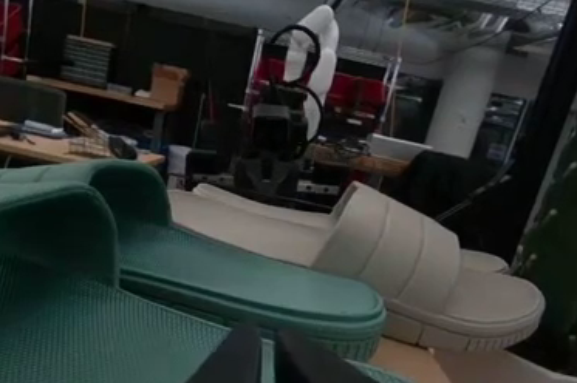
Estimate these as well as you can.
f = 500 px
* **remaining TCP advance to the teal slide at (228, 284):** 12.7 cm.
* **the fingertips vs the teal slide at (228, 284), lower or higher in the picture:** Lower.
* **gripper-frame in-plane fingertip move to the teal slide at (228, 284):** 0.7 cm left; 3.6 cm down.
